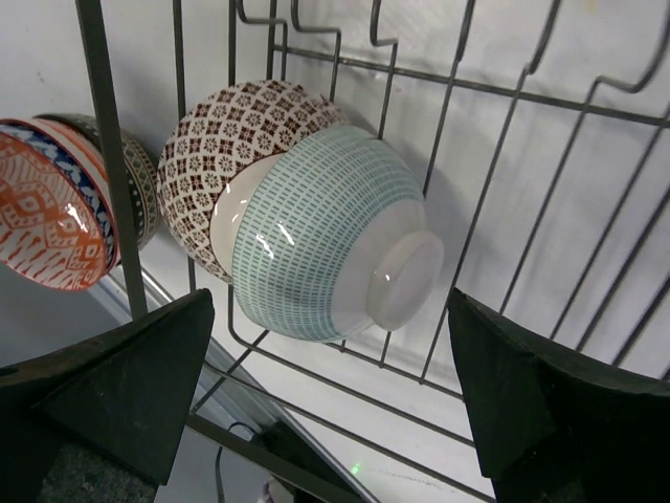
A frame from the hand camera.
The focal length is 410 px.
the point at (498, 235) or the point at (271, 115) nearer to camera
point at (271, 115)

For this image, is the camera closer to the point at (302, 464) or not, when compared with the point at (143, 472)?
No.

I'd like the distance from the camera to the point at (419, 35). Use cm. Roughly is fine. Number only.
21

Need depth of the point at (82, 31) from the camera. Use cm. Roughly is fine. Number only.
15

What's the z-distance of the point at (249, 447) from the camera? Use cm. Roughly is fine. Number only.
25

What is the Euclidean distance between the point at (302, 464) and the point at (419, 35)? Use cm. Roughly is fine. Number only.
39

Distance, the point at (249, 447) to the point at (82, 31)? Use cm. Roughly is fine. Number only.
22

